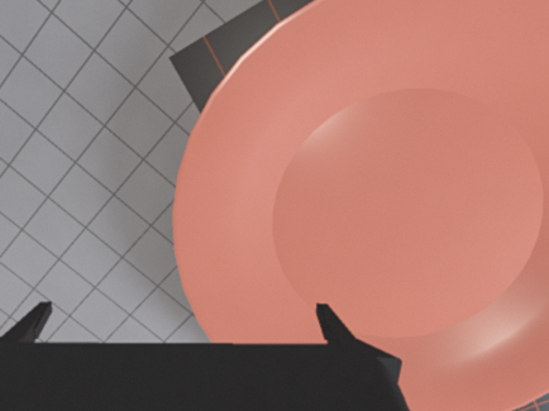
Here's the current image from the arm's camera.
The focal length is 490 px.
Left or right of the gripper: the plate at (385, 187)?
right
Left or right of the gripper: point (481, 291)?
right
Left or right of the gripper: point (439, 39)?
right
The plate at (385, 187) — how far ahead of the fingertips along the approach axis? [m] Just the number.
0.116
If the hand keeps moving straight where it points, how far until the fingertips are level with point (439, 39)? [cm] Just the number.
11.3
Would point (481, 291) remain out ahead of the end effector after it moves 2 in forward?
Yes.
